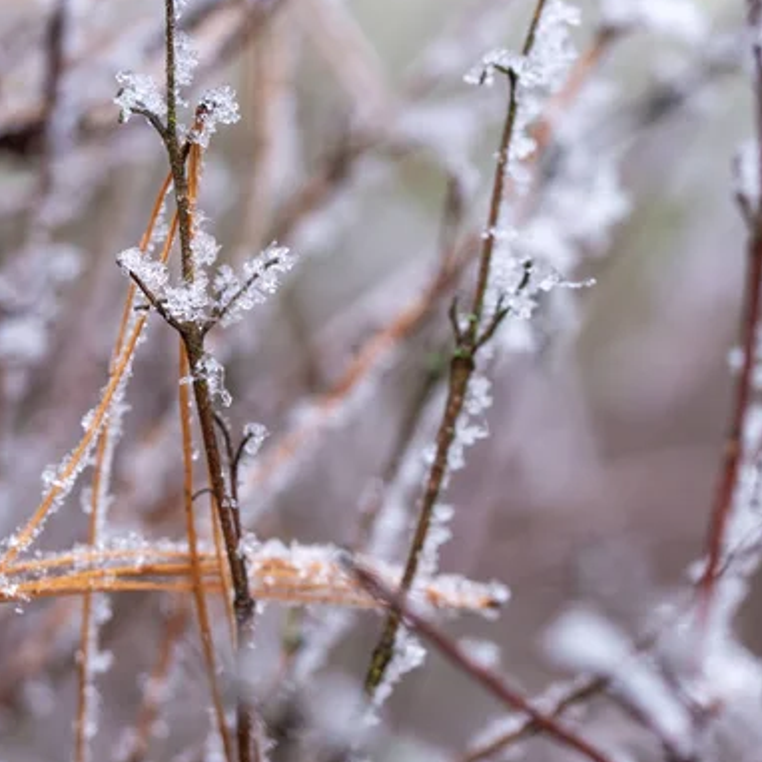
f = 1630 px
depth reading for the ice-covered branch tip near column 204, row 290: 157 mm
